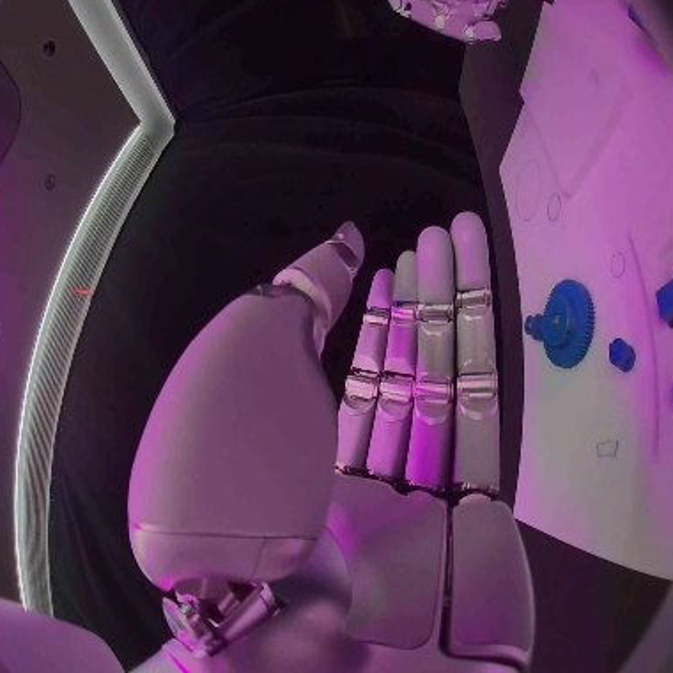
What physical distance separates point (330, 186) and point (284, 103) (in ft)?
2.01

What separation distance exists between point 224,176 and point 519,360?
111.3 cm

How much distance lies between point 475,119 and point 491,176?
0.15 metres

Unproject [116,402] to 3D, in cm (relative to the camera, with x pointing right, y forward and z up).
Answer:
(-84.8, 67.2, -21.1)

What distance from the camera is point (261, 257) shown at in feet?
2.35

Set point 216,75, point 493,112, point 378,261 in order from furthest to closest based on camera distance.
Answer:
point 216,75
point 378,261
point 493,112

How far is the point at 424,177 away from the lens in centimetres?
70.2

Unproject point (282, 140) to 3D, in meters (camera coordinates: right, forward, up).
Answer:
(-0.218, 0.870, 0.663)

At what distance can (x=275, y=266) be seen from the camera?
2.275 feet

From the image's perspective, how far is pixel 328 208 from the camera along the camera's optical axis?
0.72m

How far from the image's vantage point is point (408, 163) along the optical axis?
28.65 inches

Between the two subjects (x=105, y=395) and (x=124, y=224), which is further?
(x=124, y=224)

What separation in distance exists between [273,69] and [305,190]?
73.8 centimetres

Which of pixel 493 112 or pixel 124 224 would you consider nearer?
pixel 493 112

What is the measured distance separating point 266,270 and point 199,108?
4.276 feet

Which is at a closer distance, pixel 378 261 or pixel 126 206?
pixel 378 261

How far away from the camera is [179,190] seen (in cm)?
93.4

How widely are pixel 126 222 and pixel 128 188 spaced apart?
18.5cm

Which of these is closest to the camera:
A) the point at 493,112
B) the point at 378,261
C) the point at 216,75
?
the point at 493,112

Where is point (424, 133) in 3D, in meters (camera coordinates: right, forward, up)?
(0.341, 0.757, 0.609)

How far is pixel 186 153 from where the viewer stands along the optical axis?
1.03m

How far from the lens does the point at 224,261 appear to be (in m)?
0.74

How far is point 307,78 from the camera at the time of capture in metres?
0.92
